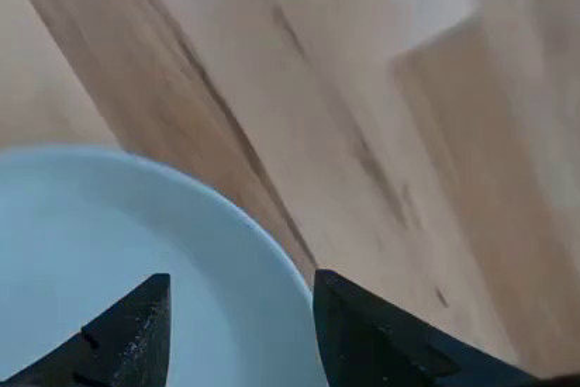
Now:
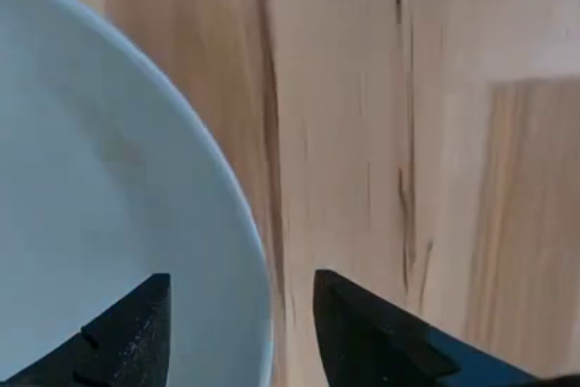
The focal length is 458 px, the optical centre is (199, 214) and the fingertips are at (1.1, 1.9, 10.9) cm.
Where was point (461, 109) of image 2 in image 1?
[374, 83]
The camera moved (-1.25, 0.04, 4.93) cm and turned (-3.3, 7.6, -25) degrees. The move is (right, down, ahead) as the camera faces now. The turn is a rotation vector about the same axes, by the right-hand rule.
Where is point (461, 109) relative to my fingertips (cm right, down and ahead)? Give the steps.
In image 1: (374, 83)
Lens distortion: small
With the camera's turn undone = (374, 83) rotated by (3.3, -7.6, 25) degrees = (353, 133)
Disparity in x = 353 − 461 = -108 px
Pixels from centre = 353 − 199 = 154 px
Depth = (focal length × move right − pixels from centre × move ahead) ÷ disparity = (458 × (-1.25) − 154 × 4.93) ÷ (-108) = (-572.5 − 759.22) ÷ (-108) = -1331.72 ÷ (-108) = 12.3 cm
Right of the camera = (x − centre x) × depth ÷ focal length = (461 − 199) × 12.3 ÷ 458 = 7.0 cm
Down from the camera = (y − centre y) × depth ÷ focal length = (109 − 214) × 12.3 ÷ 458 = -2.8 cm
From the fingertips = (right, down, depth) − fingertips = (7.0, -2.8, 12.3) − (1.1, 1.9, 10.9) = (5.9, -4.7, 1.4) cm
Is that point where the fingertips would close? no
